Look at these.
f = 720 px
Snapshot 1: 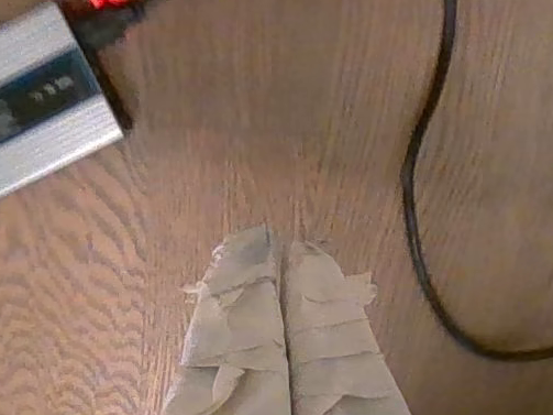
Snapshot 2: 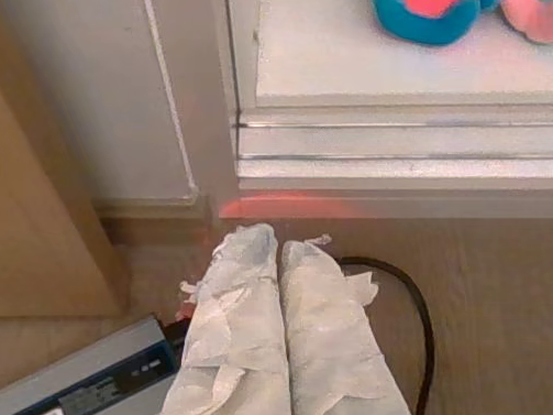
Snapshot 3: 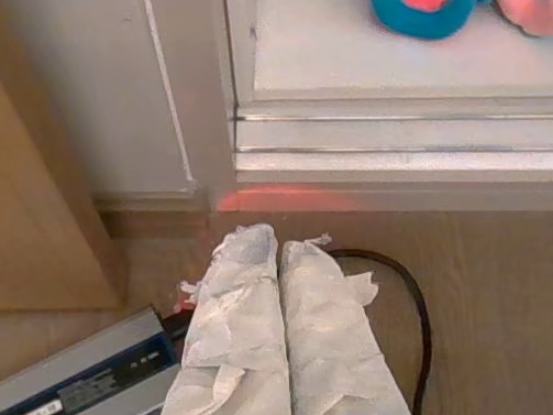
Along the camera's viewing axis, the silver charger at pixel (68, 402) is 68 centimeters out.
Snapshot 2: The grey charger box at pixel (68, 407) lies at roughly 68 centimeters from the camera.
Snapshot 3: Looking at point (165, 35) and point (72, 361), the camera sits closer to point (165, 35).
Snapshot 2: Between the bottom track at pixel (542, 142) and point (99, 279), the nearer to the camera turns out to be point (99, 279).
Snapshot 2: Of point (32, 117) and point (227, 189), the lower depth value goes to point (32, 117).
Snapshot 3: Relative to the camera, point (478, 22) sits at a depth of 87 centimeters.
